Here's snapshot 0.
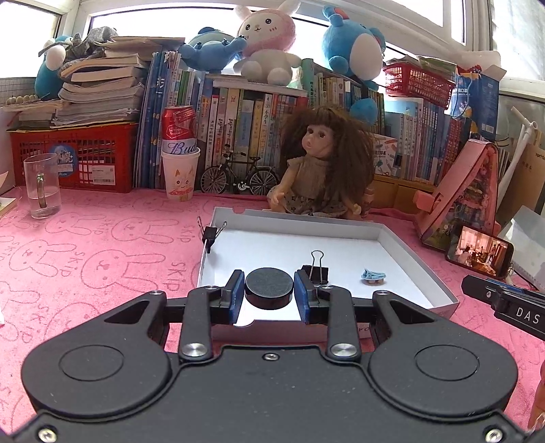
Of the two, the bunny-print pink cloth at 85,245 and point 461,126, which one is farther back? point 461,126
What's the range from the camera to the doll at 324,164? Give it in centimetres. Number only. 47.4
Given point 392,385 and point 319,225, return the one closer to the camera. point 392,385
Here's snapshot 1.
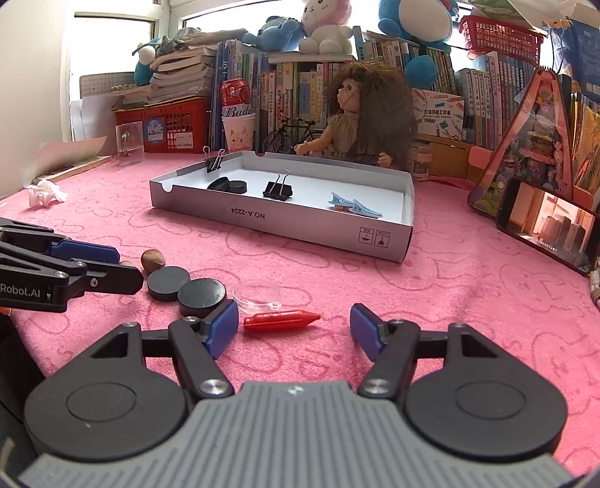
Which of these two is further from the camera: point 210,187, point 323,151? point 323,151
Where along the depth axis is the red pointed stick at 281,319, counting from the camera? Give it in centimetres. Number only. 16.1
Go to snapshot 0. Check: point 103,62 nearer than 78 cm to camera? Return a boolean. True
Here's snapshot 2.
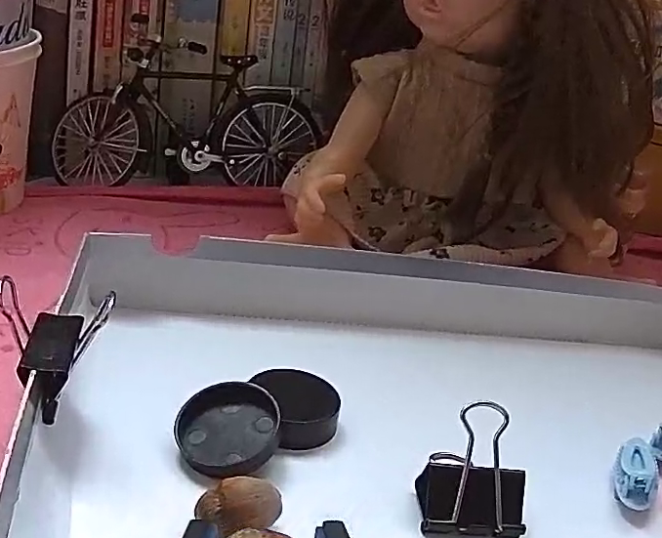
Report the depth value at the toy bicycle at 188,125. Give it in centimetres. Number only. 45.7
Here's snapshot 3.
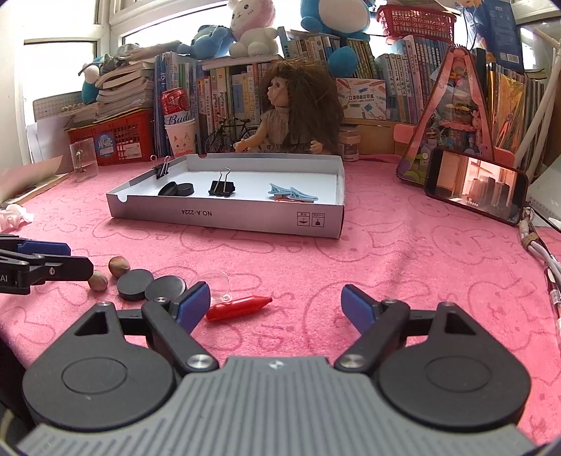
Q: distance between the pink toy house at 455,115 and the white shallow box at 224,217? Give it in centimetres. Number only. 38.4
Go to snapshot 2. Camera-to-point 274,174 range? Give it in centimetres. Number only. 46.3
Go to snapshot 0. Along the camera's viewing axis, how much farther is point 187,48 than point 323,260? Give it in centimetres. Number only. 9.5
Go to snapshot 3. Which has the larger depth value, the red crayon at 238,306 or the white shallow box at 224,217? white shallow box
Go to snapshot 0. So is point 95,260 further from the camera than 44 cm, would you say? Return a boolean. False
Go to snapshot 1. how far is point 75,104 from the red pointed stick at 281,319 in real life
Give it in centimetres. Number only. 91.3
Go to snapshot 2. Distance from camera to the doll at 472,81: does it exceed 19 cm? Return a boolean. True
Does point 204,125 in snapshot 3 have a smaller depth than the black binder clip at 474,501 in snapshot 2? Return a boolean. False
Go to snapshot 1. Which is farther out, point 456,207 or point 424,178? point 424,178
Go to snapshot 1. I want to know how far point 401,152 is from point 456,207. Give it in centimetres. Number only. 14.7
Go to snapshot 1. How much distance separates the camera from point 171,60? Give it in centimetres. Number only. 59.9
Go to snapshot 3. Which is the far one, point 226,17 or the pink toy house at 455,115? point 226,17
